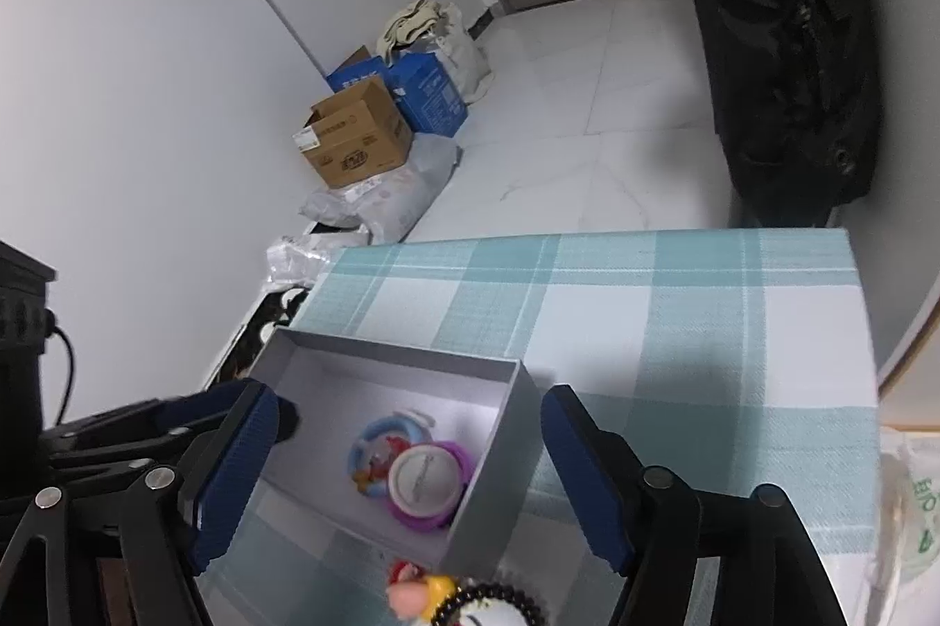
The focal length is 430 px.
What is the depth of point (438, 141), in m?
1.231
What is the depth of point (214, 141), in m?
1.028
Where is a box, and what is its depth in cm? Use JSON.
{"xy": [482, 403], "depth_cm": 23.5}
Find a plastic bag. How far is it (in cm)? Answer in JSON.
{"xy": [390, 200], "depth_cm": 109.8}
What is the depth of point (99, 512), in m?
0.083
